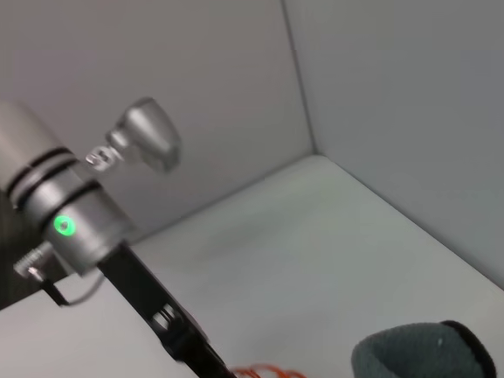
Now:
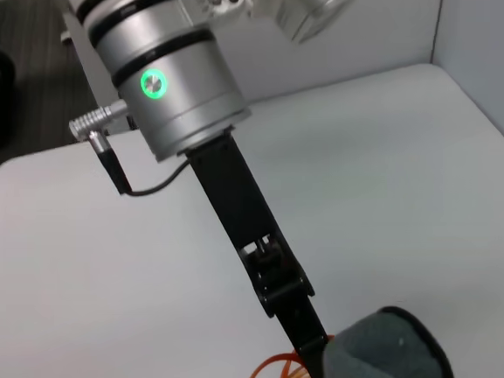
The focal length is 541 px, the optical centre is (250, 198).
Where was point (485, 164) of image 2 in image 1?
[365, 220]
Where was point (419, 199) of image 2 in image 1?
[321, 260]
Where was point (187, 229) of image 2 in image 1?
[140, 335]
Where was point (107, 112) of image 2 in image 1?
[38, 251]
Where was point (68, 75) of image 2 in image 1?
[26, 237]
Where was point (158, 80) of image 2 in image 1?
[67, 222]
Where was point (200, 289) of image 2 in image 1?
out of view
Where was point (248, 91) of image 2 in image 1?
[174, 210]
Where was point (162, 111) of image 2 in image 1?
[73, 241]
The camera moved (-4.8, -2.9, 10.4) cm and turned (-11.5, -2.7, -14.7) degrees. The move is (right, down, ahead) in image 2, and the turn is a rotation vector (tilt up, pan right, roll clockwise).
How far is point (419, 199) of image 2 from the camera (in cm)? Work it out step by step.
In image 1: (321, 260)
Lens distortion: small
With the camera's turn undone = (321, 260) rotated by (11.5, 2.7, 14.7) degrees = (342, 172)
Shift in x = 342 - 419 = -77 px
Pixels from centre = 342 - 250 = 92 px
Depth = (focal length × move right - pixels from centre × move ahead) / shift = (541 × (-4.8) - 92 × 10.4) / (-77) = (-2596.8 - 956.8) / (-77) = -3553.6 / (-77) = 46.2 cm
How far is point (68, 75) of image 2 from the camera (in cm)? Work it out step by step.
In image 1: (26, 237)
Lens distortion: small
With the camera's turn undone = (26, 237) rotated by (11.5, 2.7, 14.7) degrees = (63, 74)
Shift in x = 63 - 68 = -5 px, too small to triangulate
Estimated depth ≈ 153.3 cm
